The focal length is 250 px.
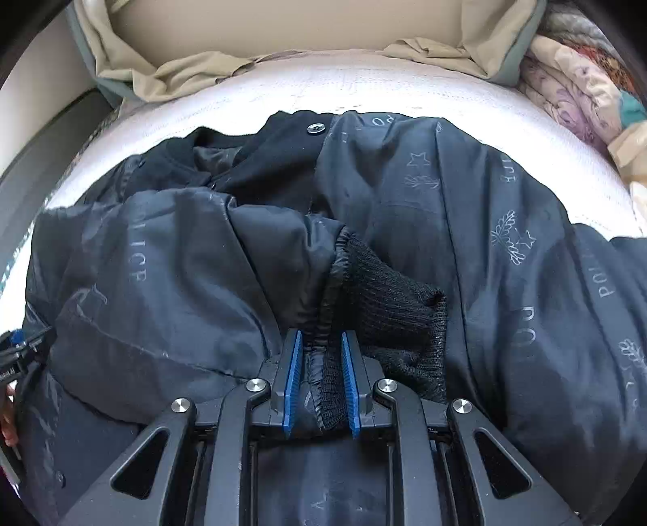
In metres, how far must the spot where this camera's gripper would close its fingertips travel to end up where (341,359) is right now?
0.029

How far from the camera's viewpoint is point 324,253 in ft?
0.320

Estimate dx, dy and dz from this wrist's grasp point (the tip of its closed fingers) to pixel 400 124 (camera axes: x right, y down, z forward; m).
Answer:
(0.052, -0.138, 0.009)

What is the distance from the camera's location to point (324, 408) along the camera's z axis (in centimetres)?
8.7

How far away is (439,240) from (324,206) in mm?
68

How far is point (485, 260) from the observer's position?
0.294ft

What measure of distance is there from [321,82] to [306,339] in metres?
0.404

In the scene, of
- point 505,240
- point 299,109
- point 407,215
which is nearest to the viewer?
point 505,240

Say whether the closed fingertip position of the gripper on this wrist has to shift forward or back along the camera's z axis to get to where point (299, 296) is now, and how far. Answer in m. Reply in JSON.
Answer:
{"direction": "back", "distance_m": 0.025}

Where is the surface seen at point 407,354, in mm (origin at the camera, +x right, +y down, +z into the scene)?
(36, 32, 95)

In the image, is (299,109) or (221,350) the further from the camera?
(299,109)

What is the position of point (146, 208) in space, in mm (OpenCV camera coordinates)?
(-99, -39, 114)

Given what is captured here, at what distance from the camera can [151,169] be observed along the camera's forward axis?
185mm

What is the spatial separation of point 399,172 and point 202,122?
0.332m

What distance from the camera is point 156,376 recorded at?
0.095 meters

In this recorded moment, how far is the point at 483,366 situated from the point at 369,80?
1.363 feet

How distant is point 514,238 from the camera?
88 millimetres

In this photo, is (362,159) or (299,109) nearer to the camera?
(362,159)

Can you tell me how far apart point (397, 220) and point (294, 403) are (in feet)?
0.312

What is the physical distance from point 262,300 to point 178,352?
0.153ft

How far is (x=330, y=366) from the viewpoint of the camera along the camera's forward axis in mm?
98

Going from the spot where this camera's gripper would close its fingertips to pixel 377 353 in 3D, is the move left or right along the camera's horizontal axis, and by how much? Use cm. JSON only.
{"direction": "right", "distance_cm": 2.3}

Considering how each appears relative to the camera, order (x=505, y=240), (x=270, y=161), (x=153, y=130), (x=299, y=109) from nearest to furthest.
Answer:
(x=505, y=240)
(x=270, y=161)
(x=299, y=109)
(x=153, y=130)

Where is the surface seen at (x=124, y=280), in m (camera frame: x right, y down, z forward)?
(-0.101, 0.002, 0.100)

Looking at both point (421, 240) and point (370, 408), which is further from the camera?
point (421, 240)

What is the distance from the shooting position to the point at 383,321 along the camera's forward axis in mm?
99

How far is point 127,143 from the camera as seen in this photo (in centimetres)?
35.7
